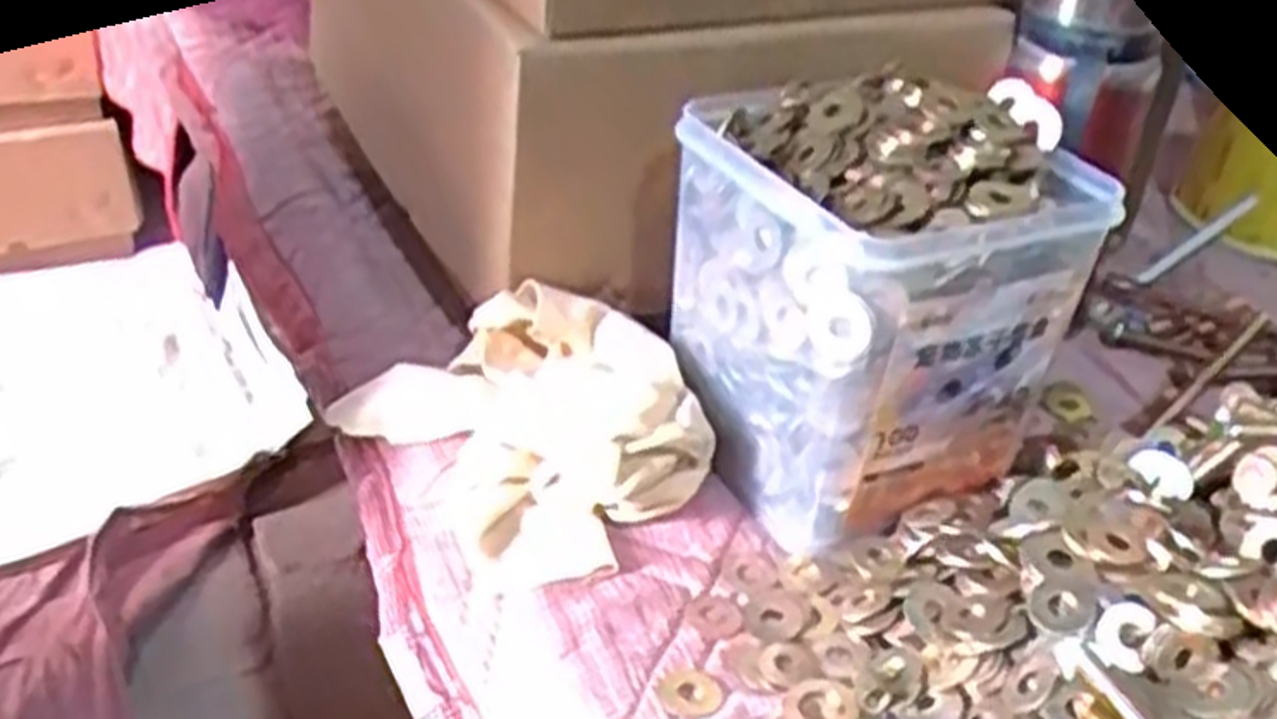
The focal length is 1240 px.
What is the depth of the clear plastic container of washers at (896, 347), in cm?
58.1
